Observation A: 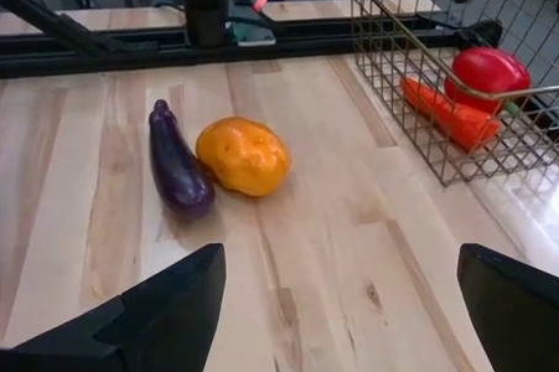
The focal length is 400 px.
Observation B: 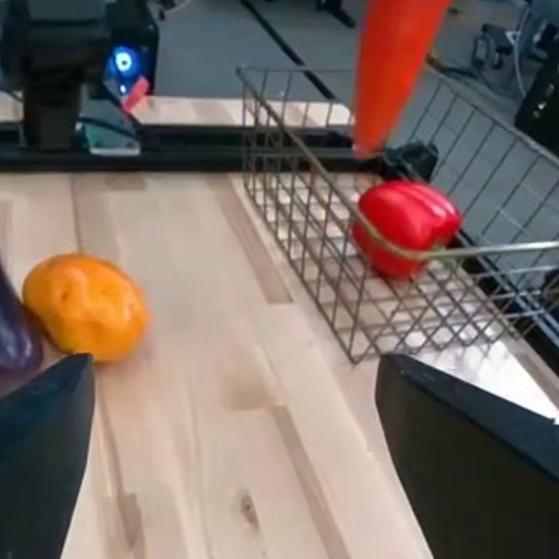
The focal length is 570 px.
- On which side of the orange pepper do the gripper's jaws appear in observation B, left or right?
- right
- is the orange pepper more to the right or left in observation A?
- right
